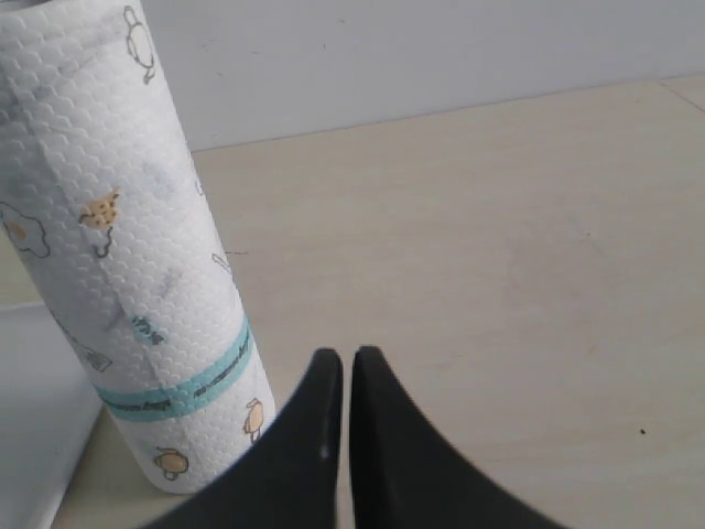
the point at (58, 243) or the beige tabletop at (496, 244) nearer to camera The point at (58, 243), it seems.
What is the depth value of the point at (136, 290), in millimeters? I'd estimate 228 millimeters.
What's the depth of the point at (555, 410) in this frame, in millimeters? Roughly 302 millimeters.
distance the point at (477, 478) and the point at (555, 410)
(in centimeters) Just about 25.7 centimeters.
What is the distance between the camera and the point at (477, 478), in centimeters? About 7.1 centimeters from the camera.
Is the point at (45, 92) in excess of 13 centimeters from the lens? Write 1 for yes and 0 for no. 1
